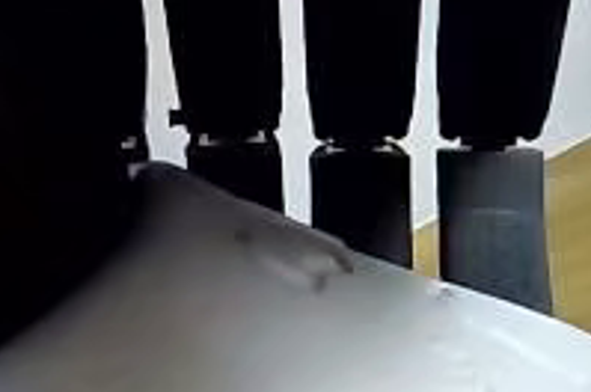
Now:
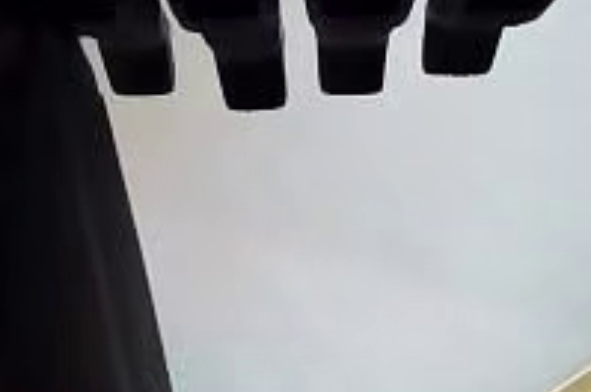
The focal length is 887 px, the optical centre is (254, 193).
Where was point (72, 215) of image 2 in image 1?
on the gripper
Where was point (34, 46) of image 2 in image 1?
on the gripper
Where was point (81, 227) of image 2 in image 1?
on the gripper
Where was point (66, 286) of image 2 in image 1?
on the gripper
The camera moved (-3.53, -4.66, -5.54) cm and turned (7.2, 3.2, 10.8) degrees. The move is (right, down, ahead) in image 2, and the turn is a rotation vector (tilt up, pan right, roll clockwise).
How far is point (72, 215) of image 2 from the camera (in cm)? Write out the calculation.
In image 1: it moves with the camera, so can't triangulate
Estimated depth: about 6.2 cm
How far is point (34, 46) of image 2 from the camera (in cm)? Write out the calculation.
In image 1: it moves with the camera, so can't triangulate
Estimated depth: about 6.1 cm
